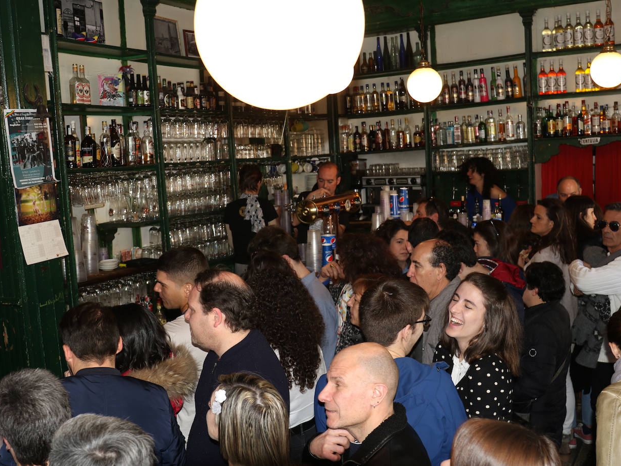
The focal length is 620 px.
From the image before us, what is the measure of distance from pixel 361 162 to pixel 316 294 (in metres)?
4.96

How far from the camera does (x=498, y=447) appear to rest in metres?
1.49

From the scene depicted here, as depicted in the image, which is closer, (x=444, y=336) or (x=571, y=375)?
(x=444, y=336)

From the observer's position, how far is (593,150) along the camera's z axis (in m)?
7.08

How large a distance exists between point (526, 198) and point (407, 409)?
18.8 ft

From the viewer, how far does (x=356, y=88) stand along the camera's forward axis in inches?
323

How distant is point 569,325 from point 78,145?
3.84 m

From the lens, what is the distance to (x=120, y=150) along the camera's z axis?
529cm

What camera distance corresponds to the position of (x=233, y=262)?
643 cm

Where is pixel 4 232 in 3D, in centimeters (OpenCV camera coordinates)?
(-195, 0, 399)

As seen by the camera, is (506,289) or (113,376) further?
(506,289)

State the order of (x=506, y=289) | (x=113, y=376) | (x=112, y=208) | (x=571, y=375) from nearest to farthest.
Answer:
1. (x=113, y=376)
2. (x=506, y=289)
3. (x=571, y=375)
4. (x=112, y=208)

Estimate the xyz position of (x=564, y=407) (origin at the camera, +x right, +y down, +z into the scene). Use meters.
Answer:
(1.39, 0.96, 3.40)

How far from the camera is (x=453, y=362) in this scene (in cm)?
272

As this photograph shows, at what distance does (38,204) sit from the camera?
160 inches

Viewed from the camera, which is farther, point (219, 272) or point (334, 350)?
point (334, 350)

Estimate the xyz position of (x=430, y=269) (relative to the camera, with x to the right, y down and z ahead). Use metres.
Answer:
(0.67, 0.21, 3.47)

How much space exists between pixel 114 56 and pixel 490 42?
4399 millimetres

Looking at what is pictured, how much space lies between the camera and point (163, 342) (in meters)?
2.61

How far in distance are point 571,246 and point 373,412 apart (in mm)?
2934

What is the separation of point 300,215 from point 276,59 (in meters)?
2.90

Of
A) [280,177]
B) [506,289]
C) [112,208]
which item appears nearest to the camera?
[506,289]

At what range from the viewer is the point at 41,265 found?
13.4 ft
